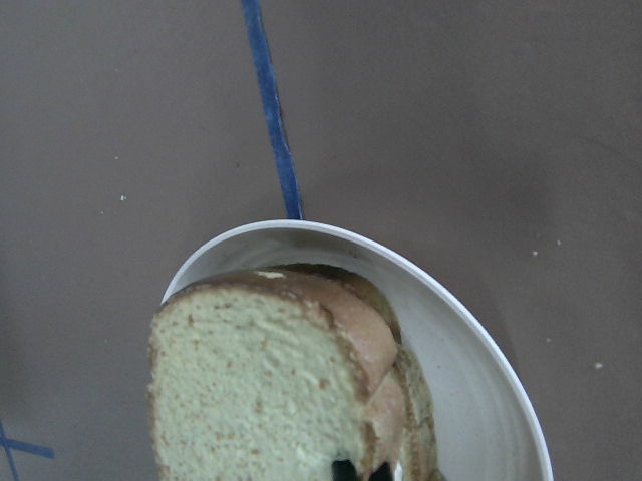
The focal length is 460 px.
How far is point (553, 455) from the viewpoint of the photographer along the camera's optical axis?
0.605 ft

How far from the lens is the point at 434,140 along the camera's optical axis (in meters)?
0.18

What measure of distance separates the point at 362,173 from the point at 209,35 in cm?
10.8

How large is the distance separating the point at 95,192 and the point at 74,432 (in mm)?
215

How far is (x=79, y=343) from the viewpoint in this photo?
35.1 centimetres

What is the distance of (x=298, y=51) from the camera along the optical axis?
20.7cm

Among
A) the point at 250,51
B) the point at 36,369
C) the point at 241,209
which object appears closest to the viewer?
the point at 250,51

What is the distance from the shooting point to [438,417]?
7.99 inches

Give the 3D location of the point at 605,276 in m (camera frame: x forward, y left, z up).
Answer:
(0.163, -0.099, -0.013)

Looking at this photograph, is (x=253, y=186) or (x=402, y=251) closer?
(x=402, y=251)

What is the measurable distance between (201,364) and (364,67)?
5.37 inches

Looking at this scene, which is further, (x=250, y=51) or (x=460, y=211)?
(x=250, y=51)

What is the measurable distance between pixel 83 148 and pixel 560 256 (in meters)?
0.28

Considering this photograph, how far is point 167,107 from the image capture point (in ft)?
0.84

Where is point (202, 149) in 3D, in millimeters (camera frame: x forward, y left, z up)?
(248, 64, 48)

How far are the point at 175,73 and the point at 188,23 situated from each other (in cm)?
2.6

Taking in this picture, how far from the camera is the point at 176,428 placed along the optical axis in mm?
190

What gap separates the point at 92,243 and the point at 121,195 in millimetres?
51

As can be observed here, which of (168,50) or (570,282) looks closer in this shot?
(570,282)

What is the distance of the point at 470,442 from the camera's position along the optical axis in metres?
0.20

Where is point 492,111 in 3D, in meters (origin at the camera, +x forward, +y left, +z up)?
(0.171, -0.062, 0.047)

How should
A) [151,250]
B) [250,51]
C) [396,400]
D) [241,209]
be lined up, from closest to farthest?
[396,400] → [250,51] → [241,209] → [151,250]

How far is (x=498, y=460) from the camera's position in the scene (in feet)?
0.64
